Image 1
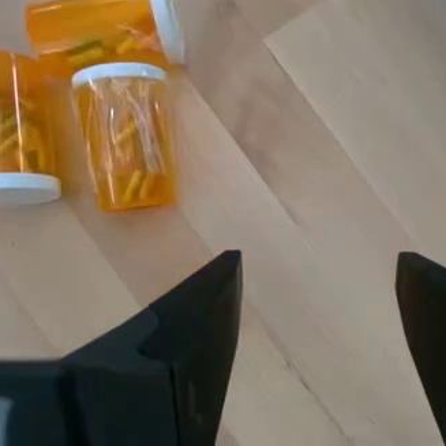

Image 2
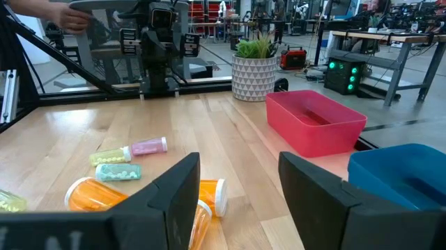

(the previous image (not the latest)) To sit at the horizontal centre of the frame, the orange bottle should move right.
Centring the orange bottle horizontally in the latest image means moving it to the right.
